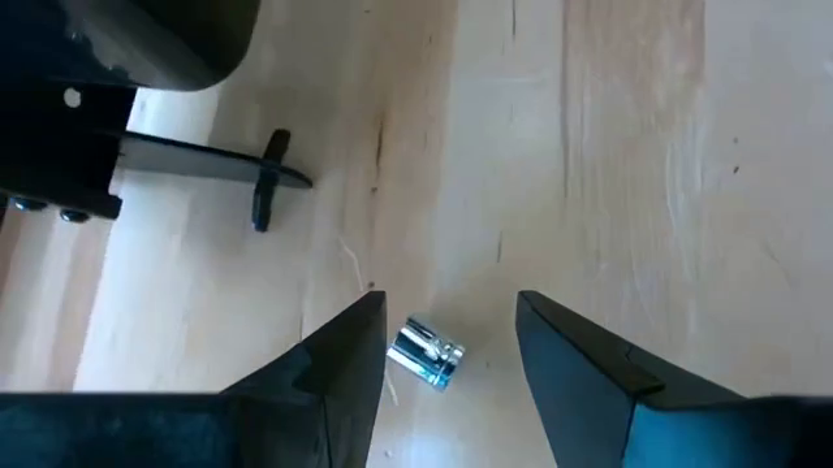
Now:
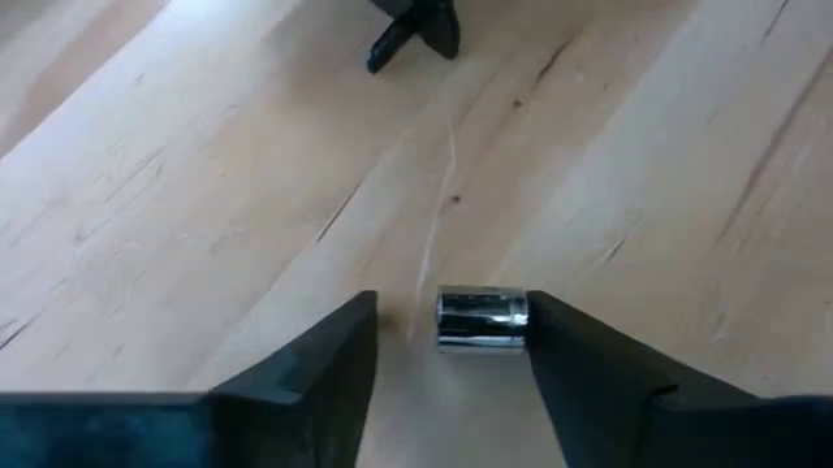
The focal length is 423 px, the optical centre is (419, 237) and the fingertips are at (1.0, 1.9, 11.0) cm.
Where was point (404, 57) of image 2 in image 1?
[278, 208]
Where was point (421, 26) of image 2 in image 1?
[276, 183]
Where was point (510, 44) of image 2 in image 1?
[346, 148]
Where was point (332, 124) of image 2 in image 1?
[258, 283]
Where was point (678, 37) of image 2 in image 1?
[454, 70]
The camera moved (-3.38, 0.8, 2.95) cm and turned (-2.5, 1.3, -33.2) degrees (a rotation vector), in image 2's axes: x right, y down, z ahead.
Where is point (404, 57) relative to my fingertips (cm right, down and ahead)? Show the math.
Match in image 1: (278, 208)
Lens distortion: small
With the camera's turn undone = (278, 208) rotated by (2.5, -1.3, 33.2) degrees = (311, 114)
Disparity in x = 311 - 404 = -93 px
Pixels from centre = 311 - 419 = -108 px
Depth = (focal length * move right - pixels from centre * move ahead) / disparity = (423 * (-3.38) - (-108) * 2.95) / (-93) = (-1429.74 - (-318.6)) / (-93) = -1111.14 / (-93) = 11.9 cm
Right of the camera = (x - centre x) * depth / focal length = (404 - 419) * 11.9 / 423 = -0.4 cm
Down from the camera = (y - centre y) * depth / focal length = (57 - 237) * 11.9 / 423 = -5.1 cm
From the fingertips = (right, down, depth) - fingertips = (-0.4, -5.1, 11.9) - (1.0, 1.9, 11.0) = (-1.4, -7.0, 0.9) cm
If I closed now, would that point be between the fingertips? no
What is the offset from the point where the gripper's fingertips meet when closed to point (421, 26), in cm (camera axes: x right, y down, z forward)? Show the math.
Match in image 1: (276, 183)
Lens distortion: small
With the camera's turn undone = (276, 183) rotated by (2.5, -1.3, 33.2) degrees = (323, 91)
Disparity in x = 323 - 421 = -98 px
Pixels from centre = 323 - 419 = -96 px
Depth = (focal length * move right - pixels from centre * move ahead) / disparity = (423 * (-3.38) - (-96) * 2.95) / (-98) = (-1429.74 - (-283.2)) / (-98) = -1146.54 / (-98) = 11.7 cm
Right of the camera = (x - centre x) * depth / focal length = (421 - 419) * 11.7 / 423 = 0.1 cm
Down from the camera = (y - centre y) * depth / focal length = (26 - 237) * 11.7 / 423 = -5.8 cm
From the fingertips = (right, down, depth) - fingertips = (0.1, -5.8, 11.7) - (1.0, 1.9, 11.0) = (-0.9, -7.7, 0.7) cm
If I closed now, would that point be between the fingertips? no
